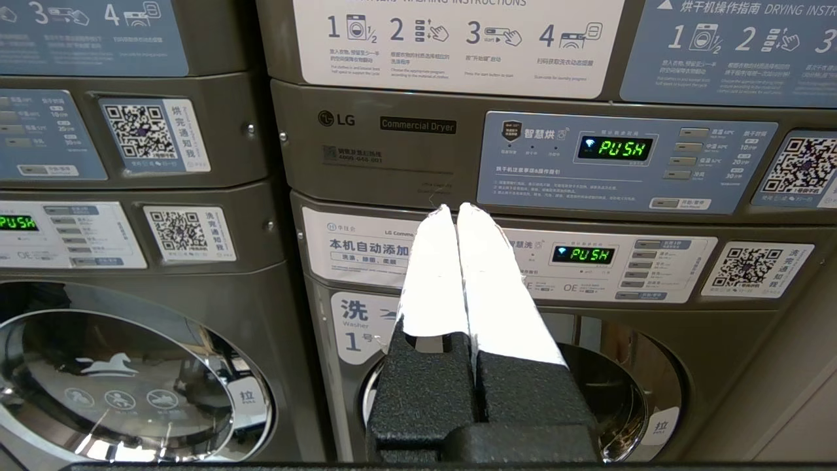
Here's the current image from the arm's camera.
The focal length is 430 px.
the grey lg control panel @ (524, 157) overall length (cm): 28.3
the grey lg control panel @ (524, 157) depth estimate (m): 0.430
